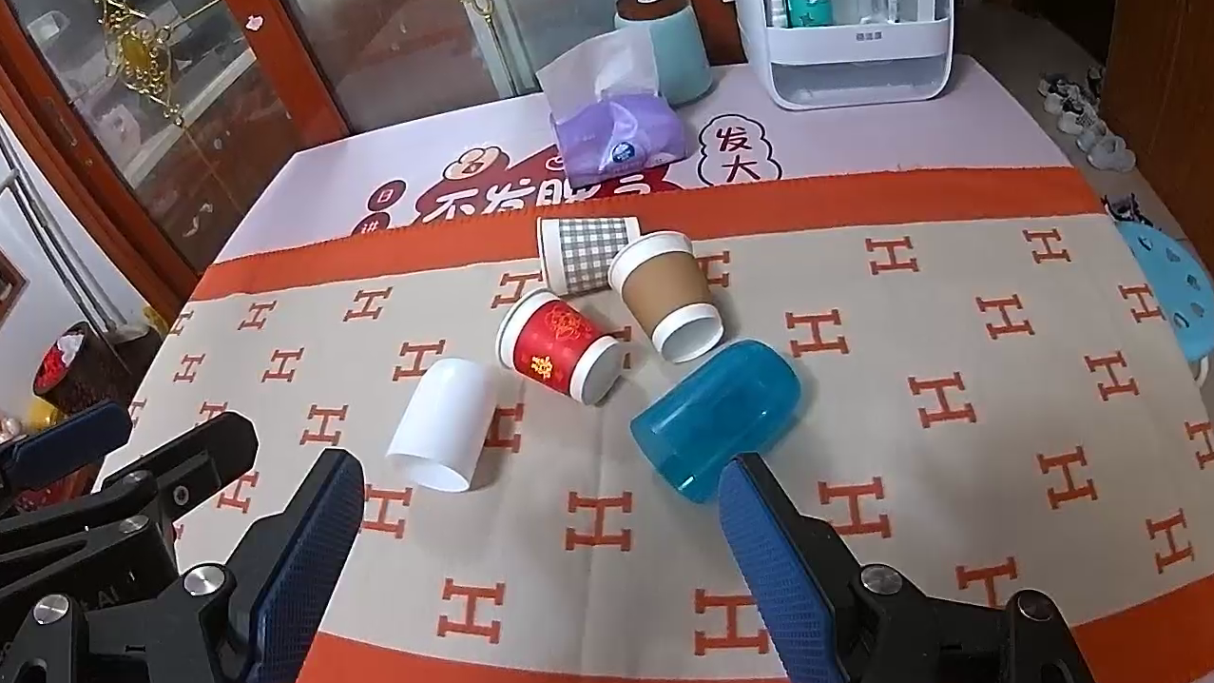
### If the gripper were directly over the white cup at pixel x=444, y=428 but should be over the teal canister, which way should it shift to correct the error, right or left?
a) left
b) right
b

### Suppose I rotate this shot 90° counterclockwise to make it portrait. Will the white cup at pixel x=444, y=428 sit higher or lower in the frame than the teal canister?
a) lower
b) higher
a

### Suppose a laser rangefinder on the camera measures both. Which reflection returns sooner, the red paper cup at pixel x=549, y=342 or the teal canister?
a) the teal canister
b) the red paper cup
b

